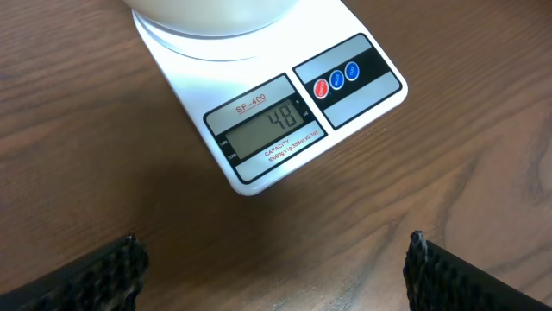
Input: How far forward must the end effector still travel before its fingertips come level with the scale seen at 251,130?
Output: 0.105 m
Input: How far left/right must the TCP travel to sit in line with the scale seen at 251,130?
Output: Left: 0.017 m
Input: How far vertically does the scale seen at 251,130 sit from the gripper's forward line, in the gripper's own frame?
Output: Up: 0.005 m
